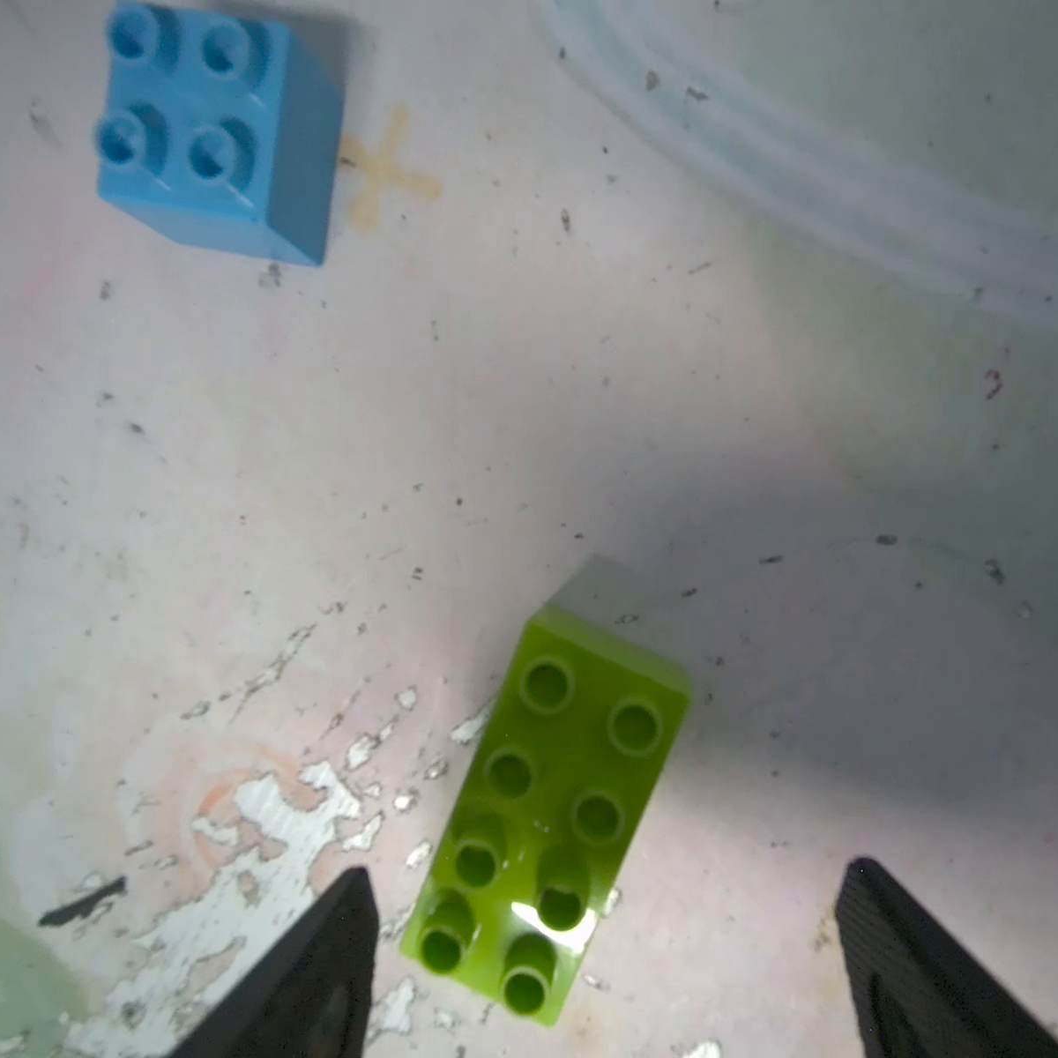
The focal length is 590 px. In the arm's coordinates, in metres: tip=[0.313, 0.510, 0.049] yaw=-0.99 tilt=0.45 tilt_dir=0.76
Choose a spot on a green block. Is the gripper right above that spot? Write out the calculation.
Green block: pixel (591, 707)
Going straight down, the gripper lands at: (604, 860)
Error right in the image ~ -0.002 m
Error up in the image ~ 0.024 m
Image right, in the arm's axes = (cos(yaw), sin(yaw)) = (cos(-0.99), sin(-0.99)) = (0.549, -0.836)
Image up, in the arm's axes = (-sin(yaw), cos(yaw)) = (0.836, 0.549)
Move = error right * image right + error up * image up = -0.002 * (0.549, -0.836) + 0.024 * (0.836, 0.549) = (0.019, 0.015) m
Target = tip + move = (0.313, 0.510) + (0.019, 0.015) = (0.332, 0.525) m
Distance to move = sqrt(0.019**2 + 0.015**2) = 0.024 m
Lined up (within 0.02 m)? 0.024 >= 0.02, so no
